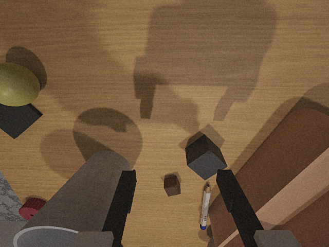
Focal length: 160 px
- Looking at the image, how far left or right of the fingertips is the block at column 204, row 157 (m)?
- Right 0.034 m.
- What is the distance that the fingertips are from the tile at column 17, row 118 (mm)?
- 207 mm.
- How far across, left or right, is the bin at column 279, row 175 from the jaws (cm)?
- Right 11.1 cm.
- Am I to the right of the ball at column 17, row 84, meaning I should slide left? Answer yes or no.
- Yes.
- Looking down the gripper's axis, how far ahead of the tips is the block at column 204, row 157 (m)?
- 0.032 m.
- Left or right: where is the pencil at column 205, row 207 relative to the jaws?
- Right.
